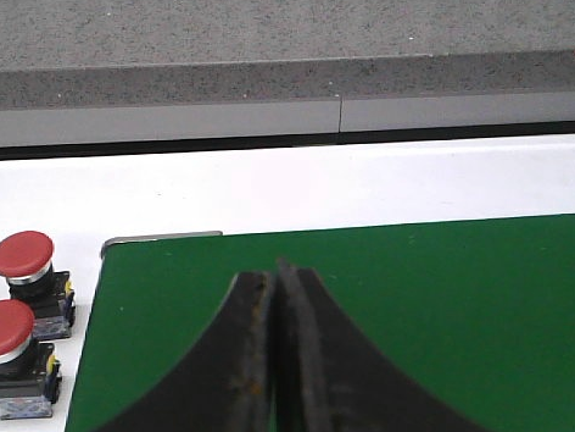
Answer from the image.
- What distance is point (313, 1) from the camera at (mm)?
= 607
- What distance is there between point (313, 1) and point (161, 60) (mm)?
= 185
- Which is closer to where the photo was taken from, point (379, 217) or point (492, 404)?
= point (492, 404)
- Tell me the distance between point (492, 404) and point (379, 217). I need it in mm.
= 219
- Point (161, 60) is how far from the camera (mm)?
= 517
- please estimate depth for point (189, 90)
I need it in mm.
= 534
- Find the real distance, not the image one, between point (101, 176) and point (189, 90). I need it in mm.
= 115
